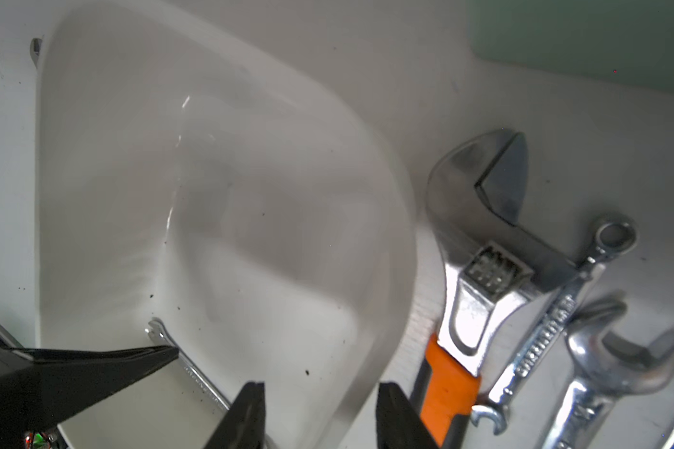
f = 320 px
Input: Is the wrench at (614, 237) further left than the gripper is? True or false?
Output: False
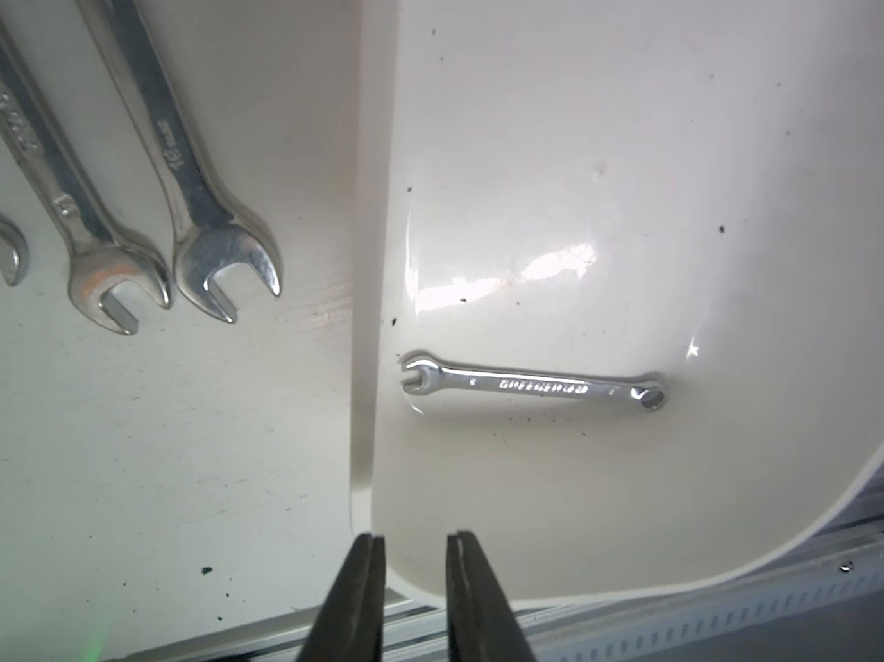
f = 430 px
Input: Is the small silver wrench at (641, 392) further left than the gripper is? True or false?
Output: False
